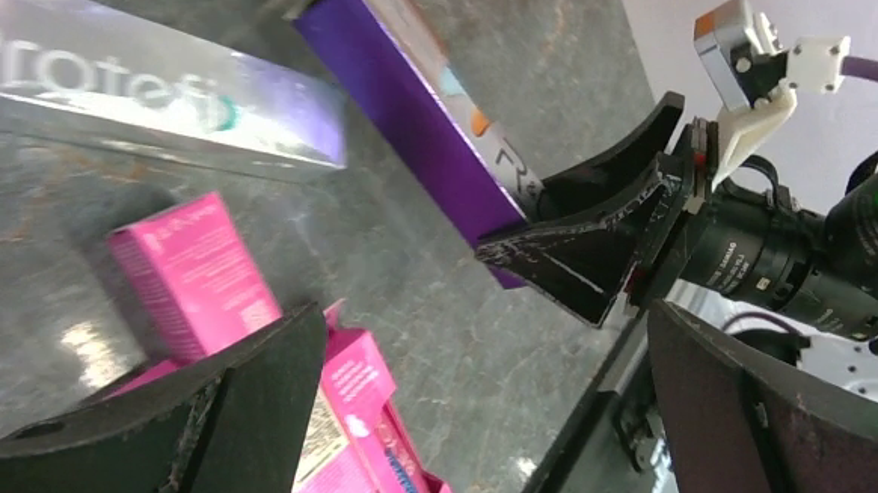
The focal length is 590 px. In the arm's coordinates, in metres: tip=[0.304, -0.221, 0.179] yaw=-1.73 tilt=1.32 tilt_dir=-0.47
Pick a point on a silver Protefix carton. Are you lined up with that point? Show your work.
Silver Protefix carton: pixel (101, 77)
Going straight down, the gripper lands at: (189, 360)
Error right in the picture ≈ -0.062 m
Error up in the picture ≈ 0.092 m
Picture right, in the arm's axes = (cos(yaw), sin(yaw)) = (cos(-1.73), sin(-1.73)) = (-0.159, -0.987)
Picture up, in the arm's axes = (-sin(yaw), cos(yaw)) = (0.987, -0.159)
Move = error right * picture right + error up * picture up = -0.062 * (-0.159, -0.987) + 0.092 * (0.987, -0.159) = (0.101, 0.047) m
Goal = tip + move = (0.304, -0.221) + (0.101, 0.047) = (0.405, -0.174) m
Length of the move = sqrt(0.101^2 + 0.047^2) = 0.111 m
Lined up (within 0.02 m)? 0.111 >= 0.02, so no
